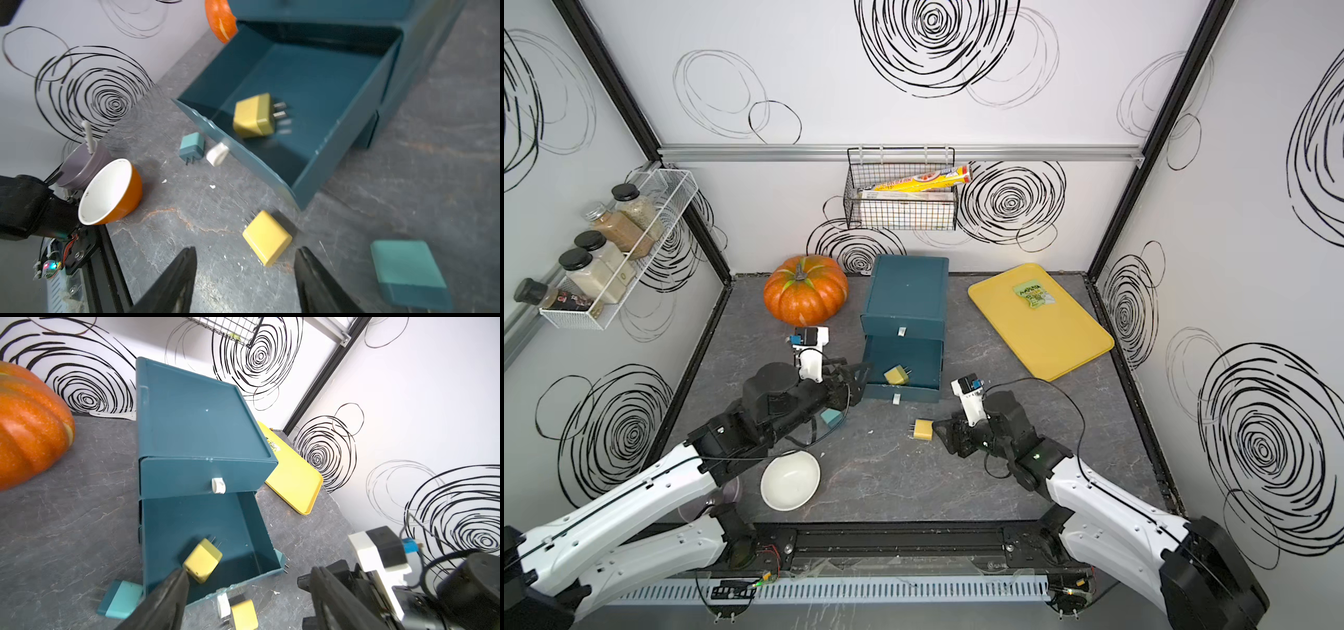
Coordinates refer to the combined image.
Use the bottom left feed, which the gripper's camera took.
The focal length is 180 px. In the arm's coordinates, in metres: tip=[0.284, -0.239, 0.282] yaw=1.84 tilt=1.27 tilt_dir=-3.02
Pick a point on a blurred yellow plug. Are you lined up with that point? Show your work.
Blurred yellow plug: at (202, 560)
Spot straight below the gripper: (172, 627)
Offset right in the image ≈ 0.010 m
Offset up in the image ≈ 0.065 m
Image right, in the arm's axes = (cos(yaw), sin(yaw)) = (cos(1.84), sin(1.84)) = (-0.266, 0.964)
Image up, in the arm's axes = (-sin(yaw), cos(yaw)) = (-0.964, -0.266)
Move = offset right * image right + offset up * image up = 0.010 * (-0.266, 0.964) + 0.065 * (-0.964, -0.266) = (-0.065, -0.008) m
Target = tip + move = (0.284, -0.239) + (-0.065, -0.008) = (0.219, -0.247) m
Length of the move = sqrt((-0.065)^2 + (-0.008)^2) = 0.065 m
Lined up (within 0.02 m)? 0.065 >= 0.02, so no
